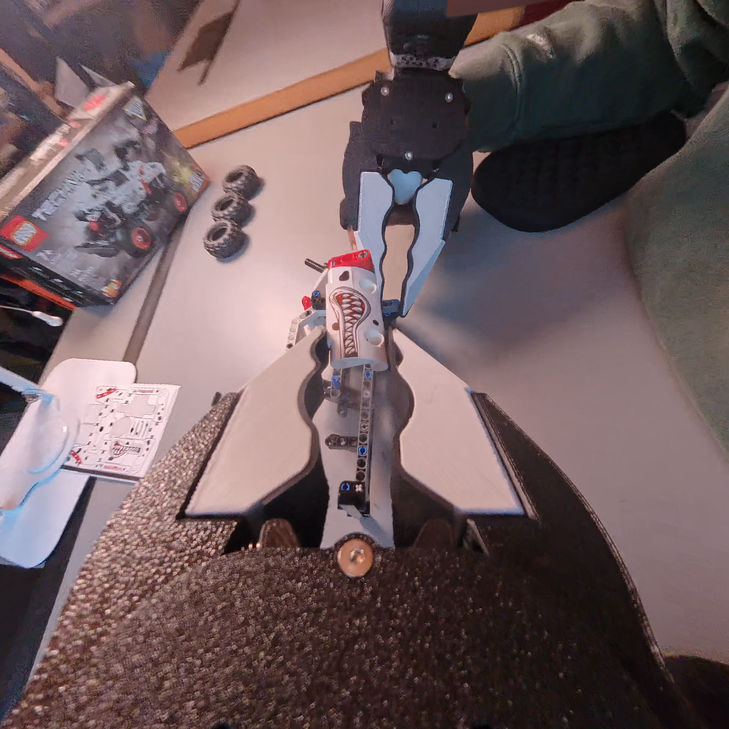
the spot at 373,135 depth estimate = 21 centimeters.
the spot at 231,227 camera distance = 41 centimeters.
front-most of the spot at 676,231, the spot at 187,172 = The spot at 676,231.
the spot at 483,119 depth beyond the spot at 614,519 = 7 centimeters.
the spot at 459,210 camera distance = 22 centimeters.
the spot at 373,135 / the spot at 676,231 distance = 22 centimeters.
